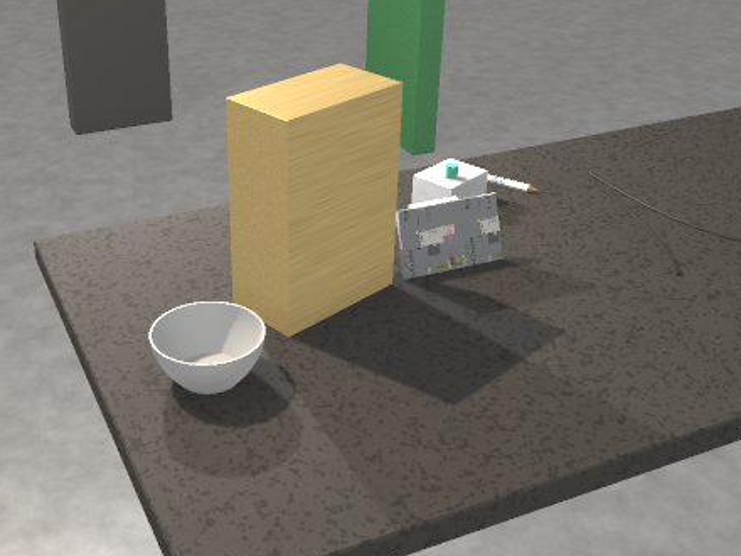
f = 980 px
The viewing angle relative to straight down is 60°.
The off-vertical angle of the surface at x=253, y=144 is 0°.
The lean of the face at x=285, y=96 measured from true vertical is 90°.
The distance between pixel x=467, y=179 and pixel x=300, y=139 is 399 mm.
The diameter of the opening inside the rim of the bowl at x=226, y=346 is 104 mm.
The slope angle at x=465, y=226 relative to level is 69°.
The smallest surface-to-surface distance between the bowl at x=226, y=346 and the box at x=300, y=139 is 45 mm.
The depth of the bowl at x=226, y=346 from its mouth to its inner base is 45 mm.
